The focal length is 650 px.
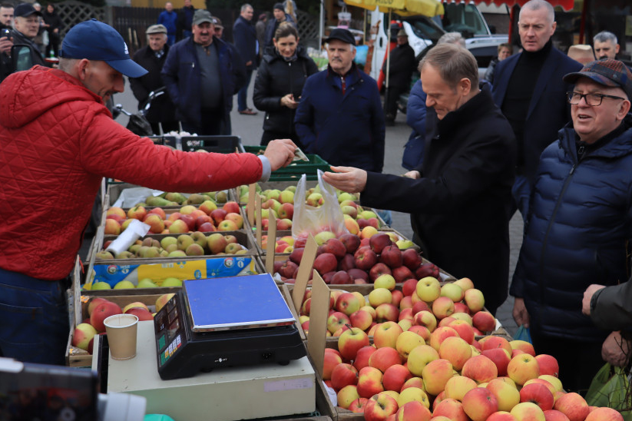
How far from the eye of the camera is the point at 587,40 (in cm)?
1007

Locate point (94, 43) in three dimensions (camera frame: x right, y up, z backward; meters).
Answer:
(-0.81, 0.61, -2.43)

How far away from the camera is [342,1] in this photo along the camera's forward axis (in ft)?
85.4

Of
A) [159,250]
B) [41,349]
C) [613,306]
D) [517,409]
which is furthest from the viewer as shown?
[159,250]

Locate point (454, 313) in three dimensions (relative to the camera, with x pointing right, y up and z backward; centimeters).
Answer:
(62, -46, -286)

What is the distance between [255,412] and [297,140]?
5491 mm

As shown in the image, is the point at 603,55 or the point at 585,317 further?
the point at 603,55

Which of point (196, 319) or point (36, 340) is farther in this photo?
point (36, 340)

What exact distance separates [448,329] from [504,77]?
3.28m

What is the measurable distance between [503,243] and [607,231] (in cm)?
73

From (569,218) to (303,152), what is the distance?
12.2 feet

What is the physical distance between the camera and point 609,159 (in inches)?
110

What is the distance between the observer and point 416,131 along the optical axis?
5923 mm

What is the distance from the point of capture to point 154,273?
11.1ft

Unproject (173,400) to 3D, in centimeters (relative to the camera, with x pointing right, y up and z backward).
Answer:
(-42, -56, -192)

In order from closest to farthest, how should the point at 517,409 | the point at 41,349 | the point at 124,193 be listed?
the point at 517,409, the point at 41,349, the point at 124,193

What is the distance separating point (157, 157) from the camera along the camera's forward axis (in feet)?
7.72

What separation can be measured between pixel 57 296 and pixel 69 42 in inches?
39.4

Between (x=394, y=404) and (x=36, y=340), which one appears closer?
(x=394, y=404)

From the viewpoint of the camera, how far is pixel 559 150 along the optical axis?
9.96 feet

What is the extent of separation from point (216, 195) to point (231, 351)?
3.15 metres

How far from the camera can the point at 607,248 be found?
2.81 meters

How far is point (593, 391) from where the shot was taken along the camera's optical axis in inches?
109
